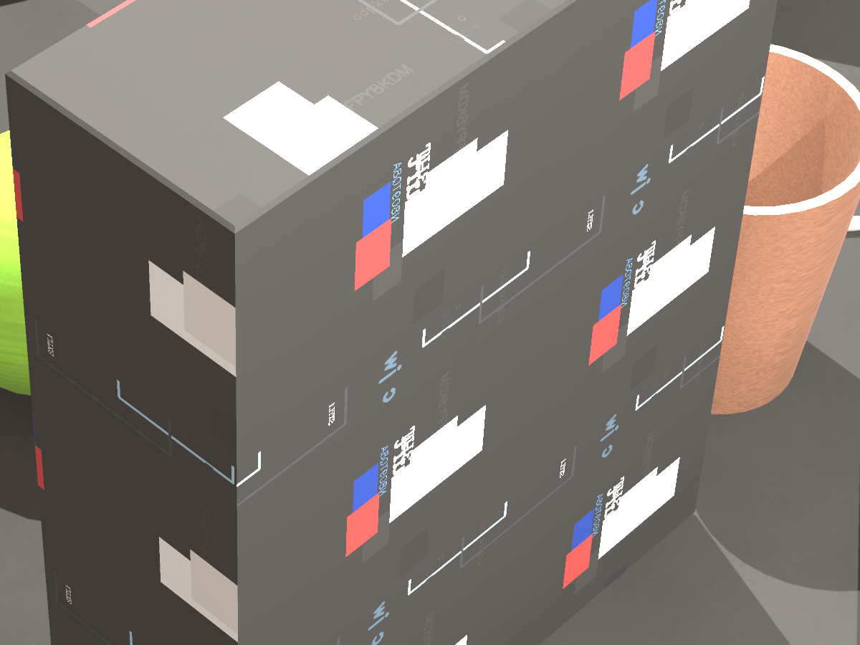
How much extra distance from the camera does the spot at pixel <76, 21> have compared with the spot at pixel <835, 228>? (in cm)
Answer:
Around 14.8 cm deeper.
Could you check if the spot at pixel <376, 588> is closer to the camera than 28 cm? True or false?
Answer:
false
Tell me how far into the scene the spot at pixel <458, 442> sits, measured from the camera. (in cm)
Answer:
61.8 cm from the camera.
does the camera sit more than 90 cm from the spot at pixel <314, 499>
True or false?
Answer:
false
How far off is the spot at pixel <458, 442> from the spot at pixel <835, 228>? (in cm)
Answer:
Best guess: 14.8 cm.
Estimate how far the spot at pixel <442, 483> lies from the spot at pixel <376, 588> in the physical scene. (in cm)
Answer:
Roughly 2.7 cm in a straight line.
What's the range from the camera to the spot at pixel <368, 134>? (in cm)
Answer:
The camera is 52.6 cm from the spot at pixel <368, 134>.
